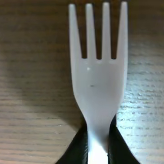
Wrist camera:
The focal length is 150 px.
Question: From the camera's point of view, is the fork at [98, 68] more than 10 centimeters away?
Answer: No

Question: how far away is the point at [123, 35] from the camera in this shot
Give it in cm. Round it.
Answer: 6 centimeters

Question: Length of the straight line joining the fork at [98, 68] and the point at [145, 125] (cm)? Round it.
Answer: 5 centimeters

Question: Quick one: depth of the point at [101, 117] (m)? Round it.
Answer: 0.08 meters

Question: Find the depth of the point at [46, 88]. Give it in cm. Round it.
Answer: 8 centimeters

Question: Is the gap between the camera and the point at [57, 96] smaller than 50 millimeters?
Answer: No

